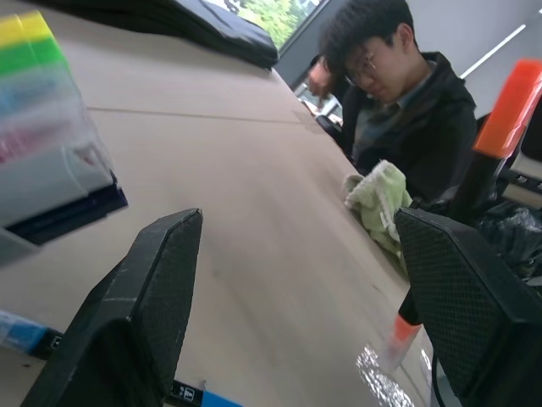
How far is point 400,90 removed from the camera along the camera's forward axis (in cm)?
84.9

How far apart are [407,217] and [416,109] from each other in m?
0.862

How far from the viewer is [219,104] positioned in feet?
1.368

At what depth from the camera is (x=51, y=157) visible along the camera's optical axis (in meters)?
0.085

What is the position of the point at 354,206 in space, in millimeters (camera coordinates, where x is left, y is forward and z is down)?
(-128, 515, 1)

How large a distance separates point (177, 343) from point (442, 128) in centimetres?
91.6

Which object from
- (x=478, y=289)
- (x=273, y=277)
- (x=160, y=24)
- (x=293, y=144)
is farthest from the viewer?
(x=293, y=144)

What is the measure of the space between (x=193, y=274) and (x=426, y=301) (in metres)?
0.062

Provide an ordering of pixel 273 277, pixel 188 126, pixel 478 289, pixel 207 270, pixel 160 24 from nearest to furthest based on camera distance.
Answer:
pixel 478 289 → pixel 207 270 → pixel 273 277 → pixel 188 126 → pixel 160 24

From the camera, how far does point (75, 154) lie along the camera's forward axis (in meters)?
0.087

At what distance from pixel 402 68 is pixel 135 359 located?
91.8 cm

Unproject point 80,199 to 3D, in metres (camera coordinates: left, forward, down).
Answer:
(0.052, 0.091, -0.002)

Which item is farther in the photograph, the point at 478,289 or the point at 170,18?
the point at 170,18

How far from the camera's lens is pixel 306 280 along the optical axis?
306mm

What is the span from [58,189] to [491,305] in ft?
0.336

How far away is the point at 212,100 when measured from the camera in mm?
407

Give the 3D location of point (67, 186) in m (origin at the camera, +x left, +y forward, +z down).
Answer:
(0.054, 0.087, -0.005)

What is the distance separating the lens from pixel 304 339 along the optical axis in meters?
0.251

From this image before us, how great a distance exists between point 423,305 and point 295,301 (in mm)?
196

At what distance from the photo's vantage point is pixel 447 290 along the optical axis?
0.075m

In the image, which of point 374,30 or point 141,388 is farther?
point 374,30

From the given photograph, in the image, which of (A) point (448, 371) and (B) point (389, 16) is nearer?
(A) point (448, 371)

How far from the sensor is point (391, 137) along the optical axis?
2.868 feet
